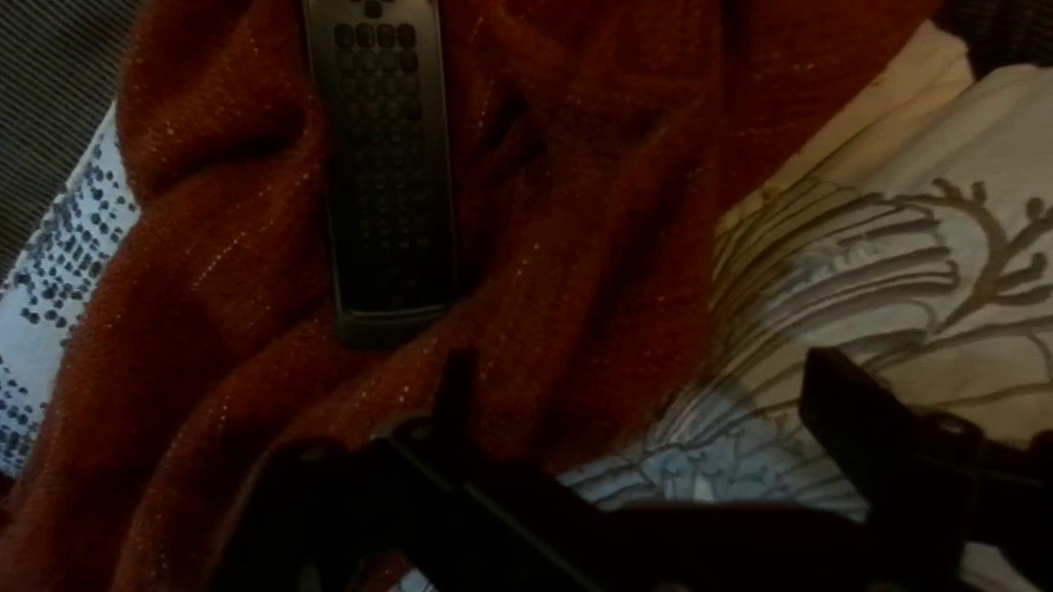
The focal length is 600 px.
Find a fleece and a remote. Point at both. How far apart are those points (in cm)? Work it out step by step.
Fleece: at (223, 247), depth ≈ 22.0 cm
Remote: at (390, 180), depth ≈ 22.6 cm
Difference in the image plane ≈ 6.5 cm
Depth difference = 22.6 − 22.0 = 0.6 cm
Straight-line distance = √(difference in the image plane² + depth difference²) = √(6.5² + 0.6²) = 6.5 cm
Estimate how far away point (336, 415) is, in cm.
21.5
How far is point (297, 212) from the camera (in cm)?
21.6
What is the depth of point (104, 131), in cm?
29.9
